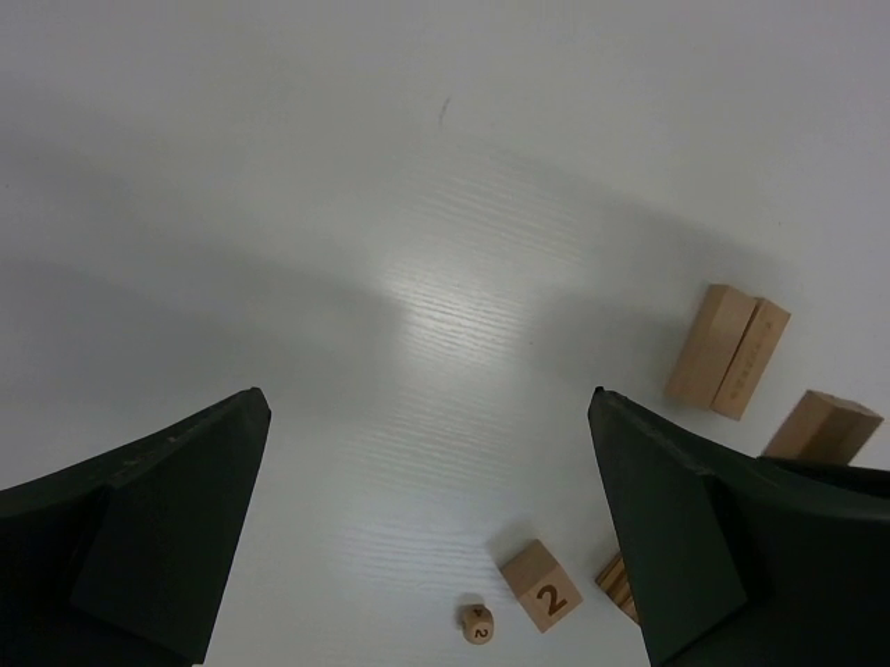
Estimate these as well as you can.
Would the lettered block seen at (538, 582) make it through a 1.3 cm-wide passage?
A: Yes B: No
B
